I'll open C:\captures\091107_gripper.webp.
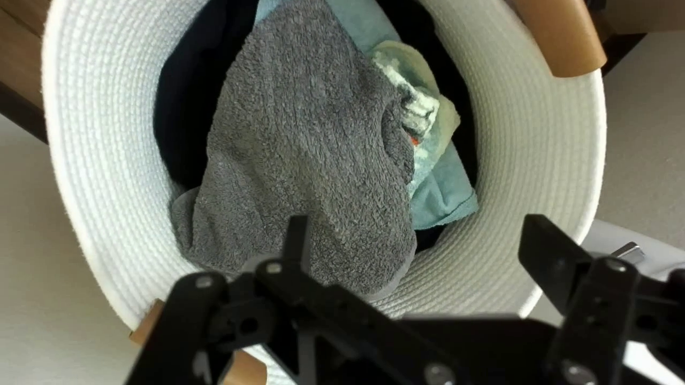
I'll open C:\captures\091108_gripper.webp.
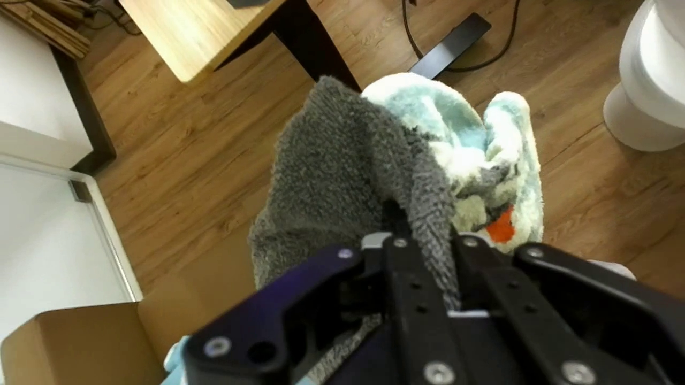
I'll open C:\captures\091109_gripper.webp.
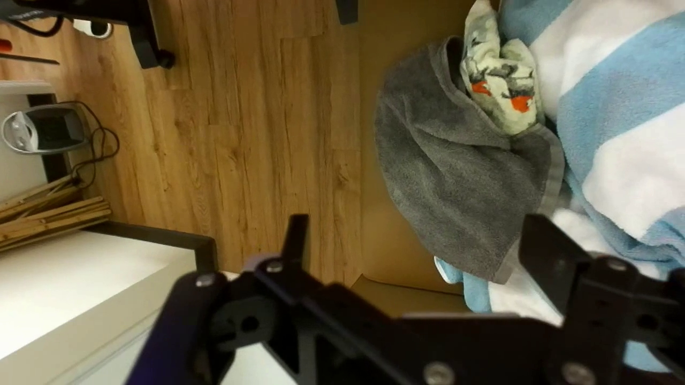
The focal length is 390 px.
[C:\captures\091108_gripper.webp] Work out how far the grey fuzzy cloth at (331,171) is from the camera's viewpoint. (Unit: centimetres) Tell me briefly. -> I'd say 15.5 cm.
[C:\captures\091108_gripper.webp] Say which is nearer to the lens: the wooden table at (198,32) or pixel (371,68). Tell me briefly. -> That's the wooden table at (198,32).
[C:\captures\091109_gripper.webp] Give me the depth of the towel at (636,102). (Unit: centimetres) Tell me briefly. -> 42.0 cm or so.
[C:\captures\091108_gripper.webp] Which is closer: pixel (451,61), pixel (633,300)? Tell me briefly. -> Pixel (633,300) is nearer.
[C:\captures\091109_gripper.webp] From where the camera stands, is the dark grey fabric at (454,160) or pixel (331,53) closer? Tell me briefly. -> The dark grey fabric at (454,160), it seems.
